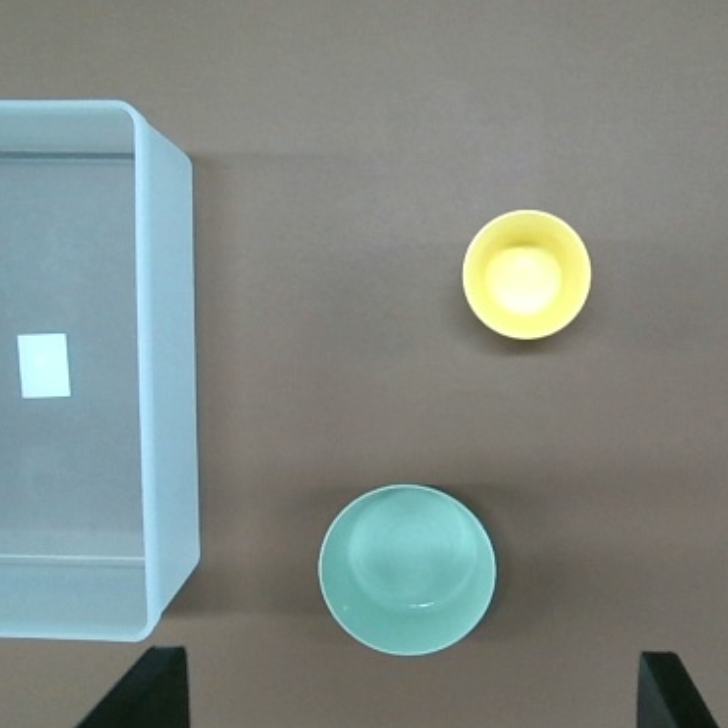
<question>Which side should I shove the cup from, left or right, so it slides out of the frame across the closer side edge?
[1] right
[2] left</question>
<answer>2</answer>
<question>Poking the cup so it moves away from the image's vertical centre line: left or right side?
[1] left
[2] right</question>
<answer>1</answer>
